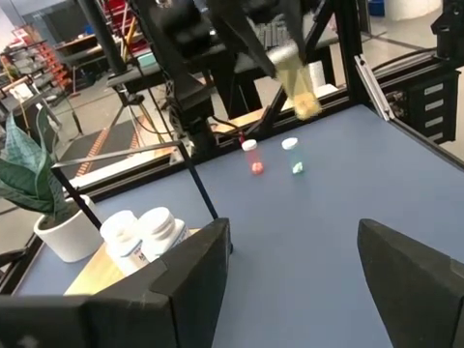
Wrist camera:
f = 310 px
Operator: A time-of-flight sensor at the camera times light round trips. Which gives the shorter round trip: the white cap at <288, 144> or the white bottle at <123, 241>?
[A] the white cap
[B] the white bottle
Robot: [B] the white bottle
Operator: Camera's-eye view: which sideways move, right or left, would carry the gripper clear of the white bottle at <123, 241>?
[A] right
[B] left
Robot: [A] right
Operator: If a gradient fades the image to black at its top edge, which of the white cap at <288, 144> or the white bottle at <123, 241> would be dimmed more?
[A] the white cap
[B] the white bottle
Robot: [A] the white cap
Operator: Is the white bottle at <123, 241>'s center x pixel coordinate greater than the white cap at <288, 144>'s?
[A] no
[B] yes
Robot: [A] no
